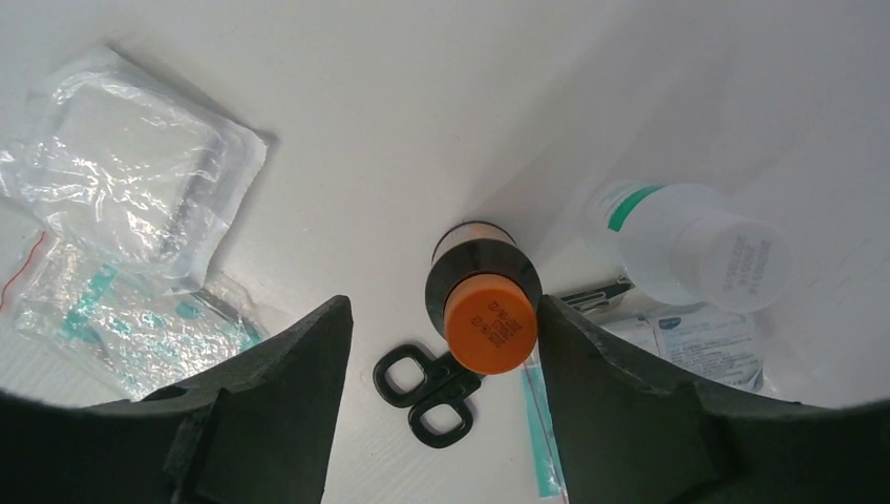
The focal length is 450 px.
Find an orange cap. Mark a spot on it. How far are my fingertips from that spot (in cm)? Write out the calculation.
Where the fingertips would meet: pixel (443, 304), depth ≈ 14.9 cm
Orange cap: pixel (489, 312), depth ≈ 13.5 cm
Ahead = object depth − fingertip depth = 13.5 − 14.9 = -1.4 cm
Right of the fingertips ≈ 1.4 cm
Down from the fingertips ≈ 0.1 cm
Total distance = √(ahead² + right² + down²) = √((-1.4)² + 1.4² + 0.1²) = 2.0 cm
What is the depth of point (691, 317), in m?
0.22
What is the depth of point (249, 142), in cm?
22.1
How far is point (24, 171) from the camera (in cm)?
22.2
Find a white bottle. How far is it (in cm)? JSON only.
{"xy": [699, 254], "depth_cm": 13.7}
